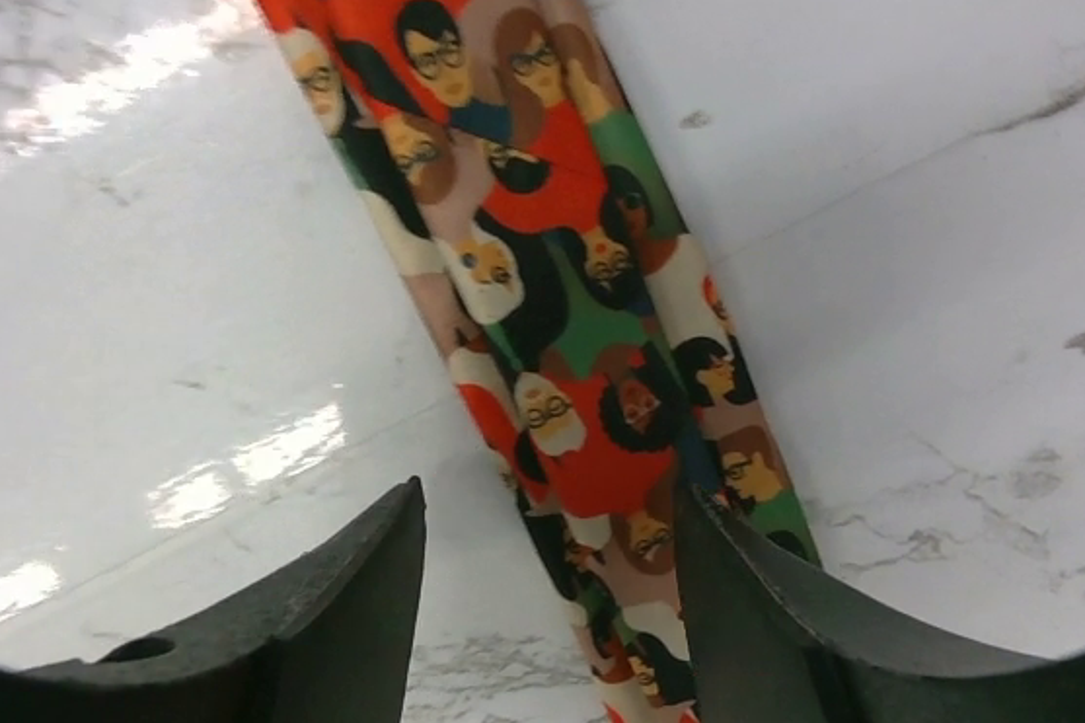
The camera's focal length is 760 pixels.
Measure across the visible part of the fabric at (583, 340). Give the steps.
True span ≈ 5.4 cm
Opposite edges: (463, 399), (712, 278)
Span in the image = √((712 - 463)² + (399 - 278)²) = 277 px
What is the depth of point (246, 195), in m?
0.141
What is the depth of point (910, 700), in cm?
5.0
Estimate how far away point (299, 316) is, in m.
0.149
